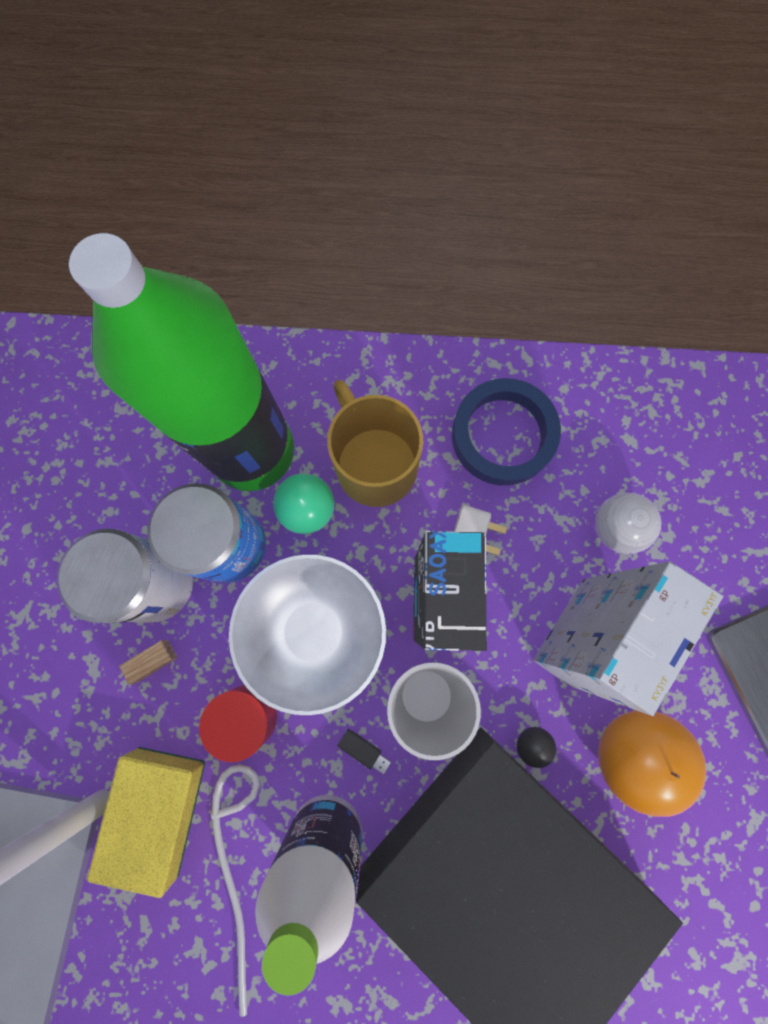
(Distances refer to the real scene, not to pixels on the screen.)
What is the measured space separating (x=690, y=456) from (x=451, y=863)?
436 millimetres

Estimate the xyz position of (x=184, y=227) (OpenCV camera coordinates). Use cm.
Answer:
(-54.0, -77.0, 156.7)

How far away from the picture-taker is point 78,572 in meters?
0.452

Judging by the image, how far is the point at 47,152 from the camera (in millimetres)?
1613

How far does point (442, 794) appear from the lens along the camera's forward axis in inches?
18.65

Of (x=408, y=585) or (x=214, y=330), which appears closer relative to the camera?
(x=214, y=330)

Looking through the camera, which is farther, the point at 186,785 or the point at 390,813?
the point at 390,813

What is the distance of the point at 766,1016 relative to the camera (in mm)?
490

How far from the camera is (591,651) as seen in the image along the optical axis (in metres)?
0.415

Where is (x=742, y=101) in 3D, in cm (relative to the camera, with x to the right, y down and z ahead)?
(100.8, -115.4, 162.7)

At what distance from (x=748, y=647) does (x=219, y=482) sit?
0.525 m

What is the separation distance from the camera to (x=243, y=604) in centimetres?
52.1

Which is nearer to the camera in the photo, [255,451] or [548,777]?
[255,451]

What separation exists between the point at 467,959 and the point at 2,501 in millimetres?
581

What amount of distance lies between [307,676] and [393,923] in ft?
0.667

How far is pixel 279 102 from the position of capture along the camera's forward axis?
163.7cm

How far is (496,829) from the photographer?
456mm

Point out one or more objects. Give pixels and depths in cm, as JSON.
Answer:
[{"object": "cylinder", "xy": [236, 725], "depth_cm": 49.2}, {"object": "can", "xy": [205, 534], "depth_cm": 45.7}]
